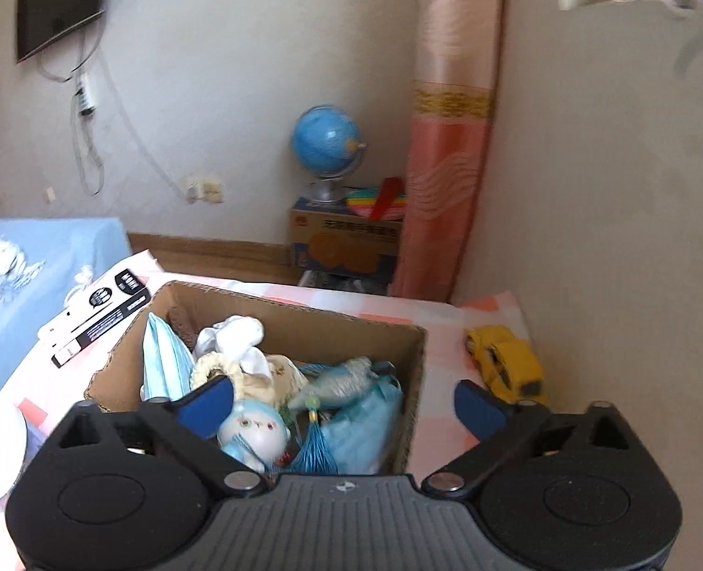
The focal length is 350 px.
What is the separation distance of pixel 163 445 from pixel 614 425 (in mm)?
113

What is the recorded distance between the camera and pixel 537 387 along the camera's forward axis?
0.26 metres

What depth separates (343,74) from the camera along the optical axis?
92.5cm

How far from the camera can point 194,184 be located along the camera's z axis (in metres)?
1.23

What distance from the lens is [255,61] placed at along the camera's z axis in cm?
92.0

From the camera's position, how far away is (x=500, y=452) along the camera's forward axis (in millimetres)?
63

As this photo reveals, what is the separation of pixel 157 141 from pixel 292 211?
27.73 inches

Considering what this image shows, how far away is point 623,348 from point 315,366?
0.24m

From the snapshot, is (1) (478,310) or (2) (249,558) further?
(1) (478,310)

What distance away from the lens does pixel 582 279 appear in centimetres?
25.3

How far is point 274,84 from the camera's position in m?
0.96

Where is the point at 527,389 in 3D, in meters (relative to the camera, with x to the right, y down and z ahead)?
(0.148, 0.085, 0.254)

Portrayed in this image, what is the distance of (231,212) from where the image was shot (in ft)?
4.21

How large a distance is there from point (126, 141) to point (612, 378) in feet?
5.25

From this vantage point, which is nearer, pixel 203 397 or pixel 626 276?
pixel 203 397

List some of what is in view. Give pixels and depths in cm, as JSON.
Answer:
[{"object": "cardboard box", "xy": [310, 328], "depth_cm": 27.4}]

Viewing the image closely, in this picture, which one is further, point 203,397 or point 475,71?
point 475,71

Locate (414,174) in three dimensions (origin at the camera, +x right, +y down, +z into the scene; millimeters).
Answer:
(134, -234, 697)
